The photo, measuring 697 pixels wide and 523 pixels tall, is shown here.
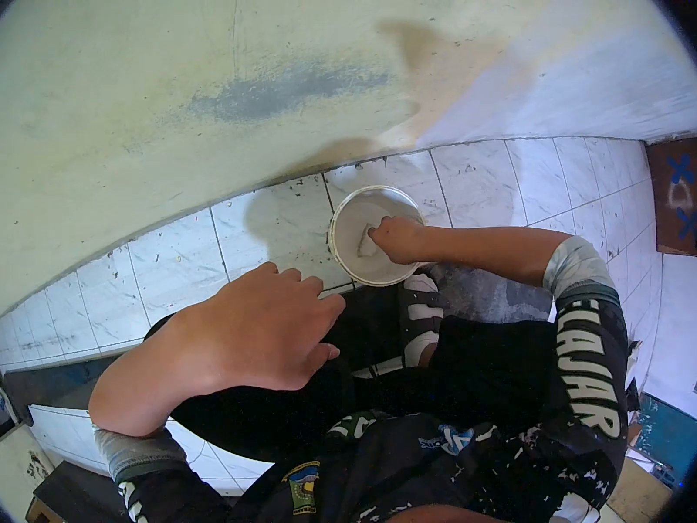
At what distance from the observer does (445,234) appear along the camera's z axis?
14.20 inches

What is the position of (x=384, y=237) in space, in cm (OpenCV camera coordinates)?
(6.0, -4.0, 44.9)

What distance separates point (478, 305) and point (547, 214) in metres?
0.45

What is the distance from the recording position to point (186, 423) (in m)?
0.24

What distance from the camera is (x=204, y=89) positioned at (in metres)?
0.19

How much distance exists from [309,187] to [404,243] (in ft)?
1.06

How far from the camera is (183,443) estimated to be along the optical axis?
65.1 cm

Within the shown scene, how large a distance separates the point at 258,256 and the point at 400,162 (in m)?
0.44

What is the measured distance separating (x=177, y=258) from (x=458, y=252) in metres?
0.65

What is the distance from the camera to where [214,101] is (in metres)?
0.21

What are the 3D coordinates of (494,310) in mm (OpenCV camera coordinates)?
(430, 142, 692)

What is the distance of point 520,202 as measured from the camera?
0.73 meters

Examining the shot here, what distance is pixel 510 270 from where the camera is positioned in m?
0.29

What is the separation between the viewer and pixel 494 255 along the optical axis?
30.2 cm

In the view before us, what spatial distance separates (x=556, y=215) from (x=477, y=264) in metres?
0.75

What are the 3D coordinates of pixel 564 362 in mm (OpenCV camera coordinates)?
(183, 83, 157)

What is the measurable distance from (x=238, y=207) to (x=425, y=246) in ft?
1.52

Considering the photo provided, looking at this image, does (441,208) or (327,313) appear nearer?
(327,313)

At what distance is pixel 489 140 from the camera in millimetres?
697
